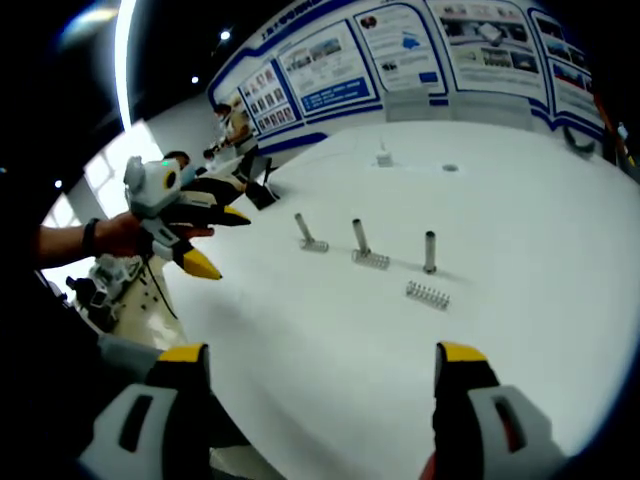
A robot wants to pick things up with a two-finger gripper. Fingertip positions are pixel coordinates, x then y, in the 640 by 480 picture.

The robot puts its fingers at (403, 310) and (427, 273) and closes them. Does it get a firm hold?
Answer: No

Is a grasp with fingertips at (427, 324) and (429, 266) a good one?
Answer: No

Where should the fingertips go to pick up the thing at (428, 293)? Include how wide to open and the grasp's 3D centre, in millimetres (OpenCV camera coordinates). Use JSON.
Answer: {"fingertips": [[393, 286], [462, 307]], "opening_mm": 86, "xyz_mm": [115, 54, 208]}

